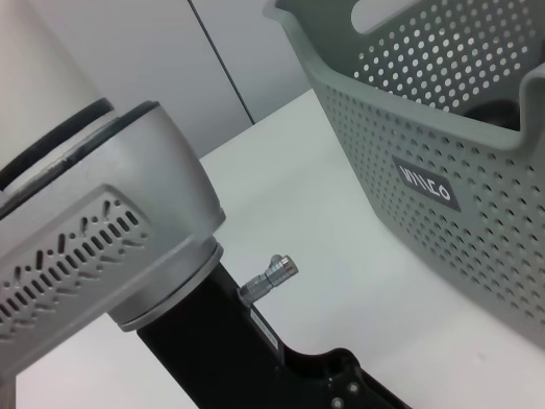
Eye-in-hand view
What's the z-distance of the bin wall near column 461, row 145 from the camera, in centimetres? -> Roughly 28.6 cm from the viewpoint.
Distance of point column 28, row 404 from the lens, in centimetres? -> Looks like 53.7 cm.
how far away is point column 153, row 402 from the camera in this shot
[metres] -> Maybe 0.466 m.
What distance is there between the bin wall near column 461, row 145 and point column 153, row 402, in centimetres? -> It's about 30.1 cm.
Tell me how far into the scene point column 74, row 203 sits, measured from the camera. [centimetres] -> Estimated at 21.7 cm.
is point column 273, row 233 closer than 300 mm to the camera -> No
